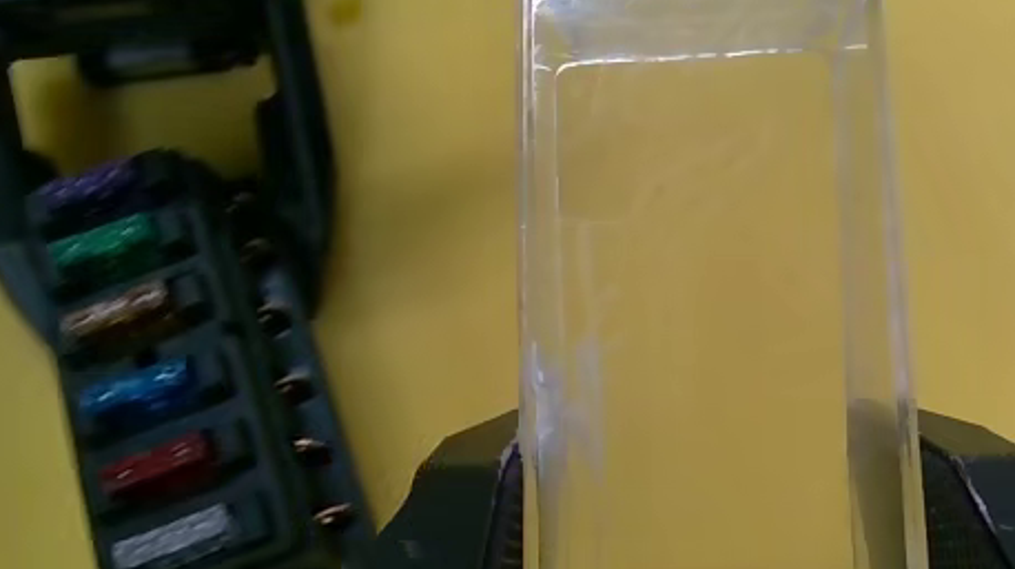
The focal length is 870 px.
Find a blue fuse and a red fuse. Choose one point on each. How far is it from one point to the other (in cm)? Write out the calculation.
Blue fuse: at (149, 395), depth ≈ 15.9 cm
Red fuse: at (178, 463), depth ≈ 15.3 cm
Difference across the image ≈ 1.5 cm
Depth difference = 15.9 - 15.3 = 0.6 cm
Total distance = sqrt(difference across the image^2 + depth difference^2) = sqrt(1.5^2 + 0.6^2) = 1.6 cm
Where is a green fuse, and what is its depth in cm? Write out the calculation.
Position in the image: (116, 251)
Opposite edges: (55, 270), (156, 237)
Size in pixels = sqrt((156 - 55)^2 + (270 - 237)^2) = 106 px
True size ≈ 2.0 cm
Depth = focal length * true size / size in pixels = 870 * 2.0 / 106 = 16.4 cm
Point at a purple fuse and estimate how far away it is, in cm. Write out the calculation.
Position in the image: (96, 191)
Opposite edges: (44, 207), (137, 178)
Size in pixels = sqrt((137 - 44)^2 + (207 - 178)^2) = 97 px
True size ≈ 2.0 cm
Depth = focal length * true size / size in pixels = 870 * 2.0 / 97 = 17.9 cm
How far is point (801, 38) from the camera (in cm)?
9.7
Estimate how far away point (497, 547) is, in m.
0.07
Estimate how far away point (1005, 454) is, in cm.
7.6
